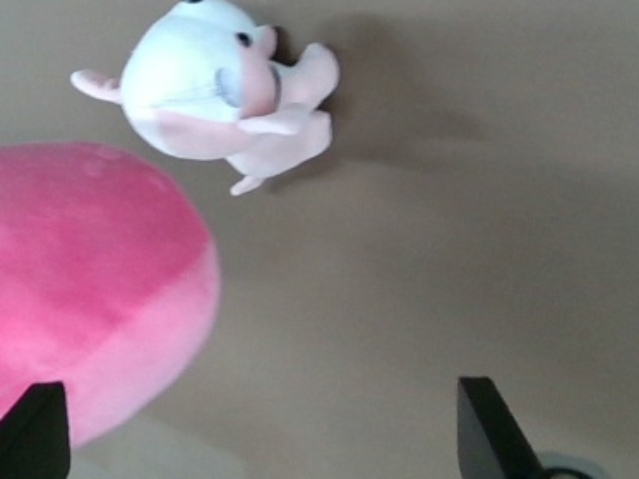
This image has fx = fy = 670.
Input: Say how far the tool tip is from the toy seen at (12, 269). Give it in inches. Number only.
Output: 5.0
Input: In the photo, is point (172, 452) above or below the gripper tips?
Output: below
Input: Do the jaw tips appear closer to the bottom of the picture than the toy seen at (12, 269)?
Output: yes
